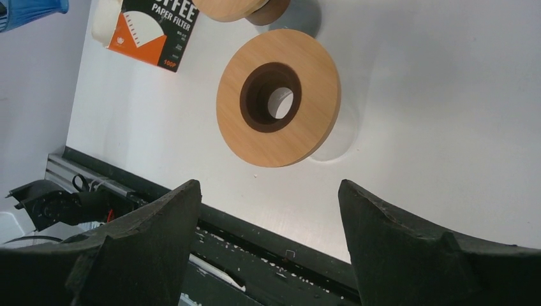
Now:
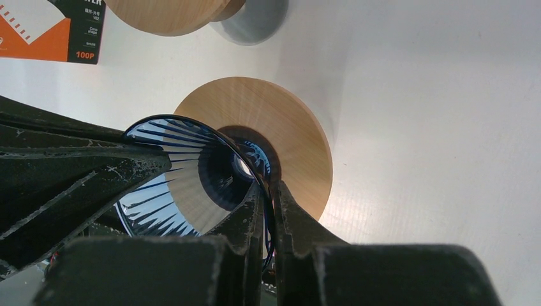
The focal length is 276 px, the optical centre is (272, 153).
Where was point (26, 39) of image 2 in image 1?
[137, 43]
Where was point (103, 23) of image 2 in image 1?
[187, 43]
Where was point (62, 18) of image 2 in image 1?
[161, 34]
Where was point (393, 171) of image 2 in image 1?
[400, 158]
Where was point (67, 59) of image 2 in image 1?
[157, 64]
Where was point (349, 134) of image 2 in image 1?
[363, 125]
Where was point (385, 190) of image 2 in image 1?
[393, 176]
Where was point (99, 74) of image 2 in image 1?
[174, 81]
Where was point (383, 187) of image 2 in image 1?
[391, 172]
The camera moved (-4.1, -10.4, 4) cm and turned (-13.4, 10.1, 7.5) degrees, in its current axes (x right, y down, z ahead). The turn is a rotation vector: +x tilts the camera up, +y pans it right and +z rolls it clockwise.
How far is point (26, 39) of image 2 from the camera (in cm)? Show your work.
In image 1: (137, 43)
Lens distortion: small
Without the rotation = (137, 43) rotated by (13.4, -10.1, -7.5) degrees = (22, -34)
Shift in y = -34 - 39 = -73 px
Pixels from centre = -34 - 153 = -187 px
Depth = (focal length * move down - pixels from centre * move ahead) / shift = (276 * (-10.4) - (-187) * 4) / (-73) = (-2870.4 - (-748)) / (-73) = -2122.4 / (-73) = 29.1 cm
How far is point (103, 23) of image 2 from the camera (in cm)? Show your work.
In image 1: (187, 43)
Lens distortion: small
Without the rotation = (187, 43) rotated by (13.4, -10.1, -7.5) degrees = (91, -36)
Shift in y = -36 - 23 = -59 px
Pixels from centre = -36 - 153 = -189 px
Depth = (focal length * move down - pixels from centre * move ahead) / shift = (276 * (-10.4) - (-189) * 4) / (-59) = (-2870.4 - (-756)) / (-59) = -2114.4 / (-59) = 35.8 cm
